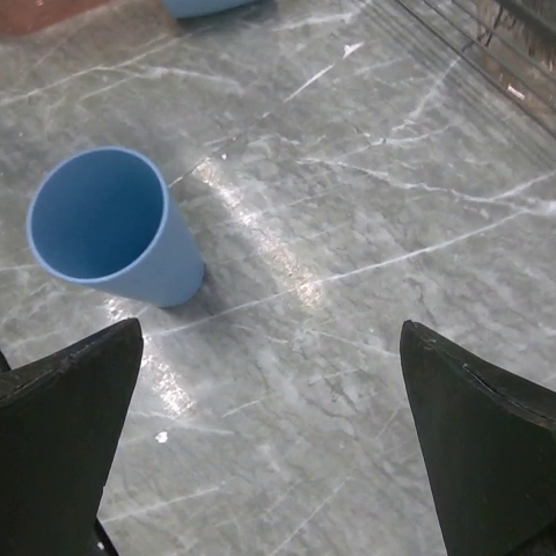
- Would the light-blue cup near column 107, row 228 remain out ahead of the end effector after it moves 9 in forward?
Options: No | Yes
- No
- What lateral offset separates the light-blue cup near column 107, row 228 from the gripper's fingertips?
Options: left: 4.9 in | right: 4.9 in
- left: 4.9 in
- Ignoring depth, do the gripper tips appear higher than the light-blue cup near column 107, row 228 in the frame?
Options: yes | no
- no
